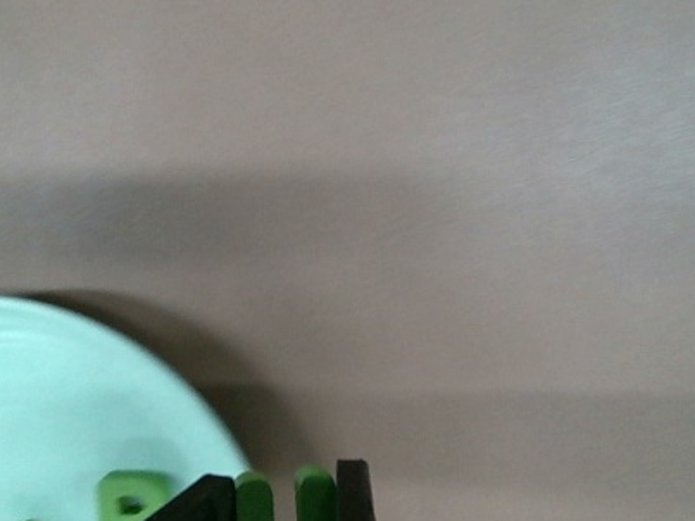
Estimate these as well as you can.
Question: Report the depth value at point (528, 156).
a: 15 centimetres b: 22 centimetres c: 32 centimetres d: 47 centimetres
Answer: b

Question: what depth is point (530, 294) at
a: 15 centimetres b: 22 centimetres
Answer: b

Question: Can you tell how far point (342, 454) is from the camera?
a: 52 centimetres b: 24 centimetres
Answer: b

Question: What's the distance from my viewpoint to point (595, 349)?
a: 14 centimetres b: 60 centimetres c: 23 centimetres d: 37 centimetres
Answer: c

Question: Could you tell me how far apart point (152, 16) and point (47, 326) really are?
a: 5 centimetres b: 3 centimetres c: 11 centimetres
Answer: c

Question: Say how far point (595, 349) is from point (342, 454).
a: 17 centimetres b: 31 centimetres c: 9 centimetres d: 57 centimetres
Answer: c

